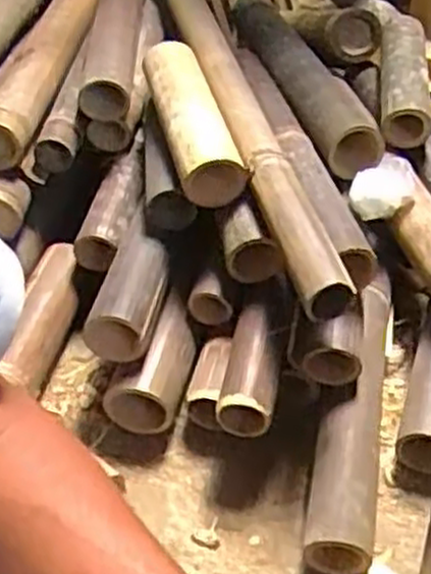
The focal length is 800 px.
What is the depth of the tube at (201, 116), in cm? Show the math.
Edge pixels: (154, 45), (226, 206)
Real span ≈ 21.0 cm
Span in the image = √((226 - 154)² + (206 - 45)²) = 176 px
Distance = focal length · real span / span in the image = 800 · 21.0 / 176 = 95.5 cm
